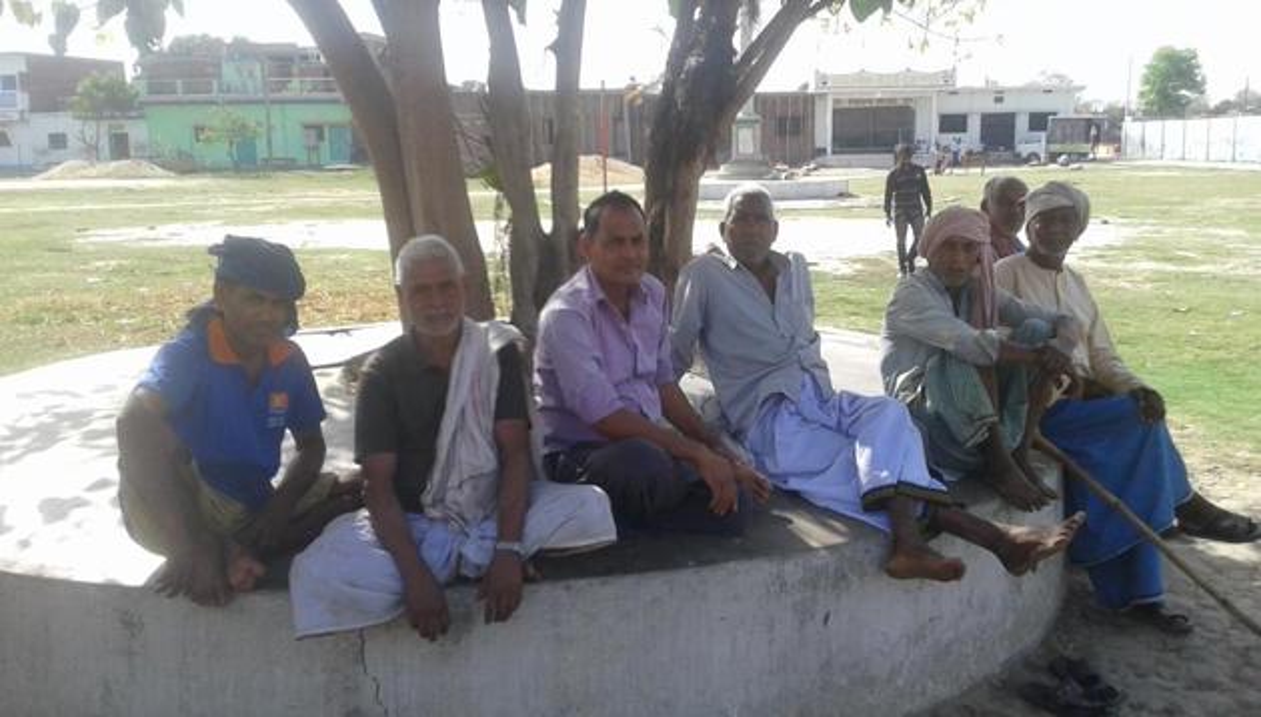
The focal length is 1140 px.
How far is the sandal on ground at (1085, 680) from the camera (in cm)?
365.9
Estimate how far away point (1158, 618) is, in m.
4.14
